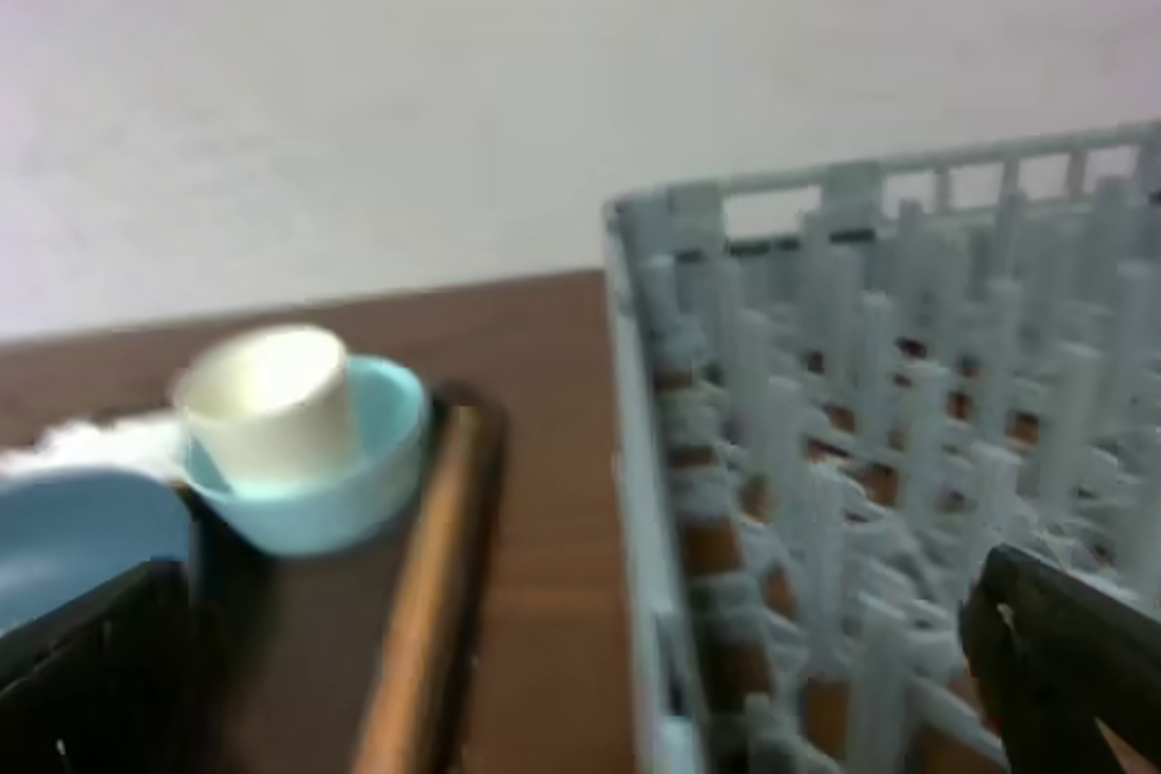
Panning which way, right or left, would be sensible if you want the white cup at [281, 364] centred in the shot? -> left
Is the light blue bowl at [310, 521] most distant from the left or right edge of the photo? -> right
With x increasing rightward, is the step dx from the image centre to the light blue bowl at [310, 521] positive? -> no
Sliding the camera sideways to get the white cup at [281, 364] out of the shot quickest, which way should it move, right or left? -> right
